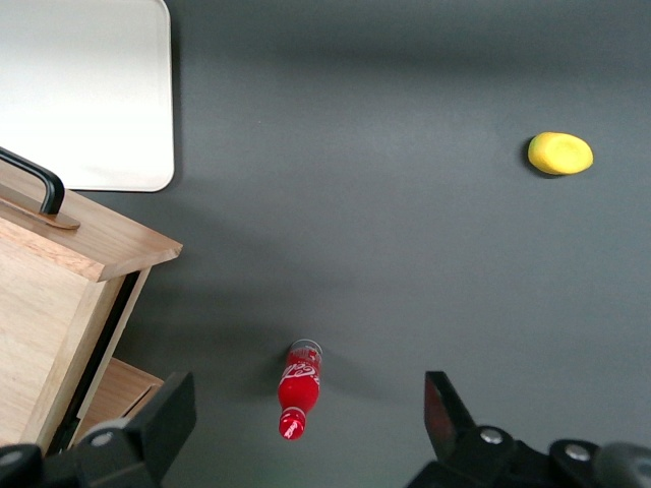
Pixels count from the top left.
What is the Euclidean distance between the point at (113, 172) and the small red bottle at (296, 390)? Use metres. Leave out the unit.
0.406

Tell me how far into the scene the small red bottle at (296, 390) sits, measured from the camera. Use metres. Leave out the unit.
0.474

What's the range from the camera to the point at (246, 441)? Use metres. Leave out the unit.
0.631

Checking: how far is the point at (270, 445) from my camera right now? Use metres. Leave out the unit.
0.631

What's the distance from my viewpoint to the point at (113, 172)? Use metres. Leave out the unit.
0.567

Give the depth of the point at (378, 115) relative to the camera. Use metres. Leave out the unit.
0.553

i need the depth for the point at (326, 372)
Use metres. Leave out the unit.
0.611

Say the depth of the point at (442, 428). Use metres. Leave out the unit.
0.114

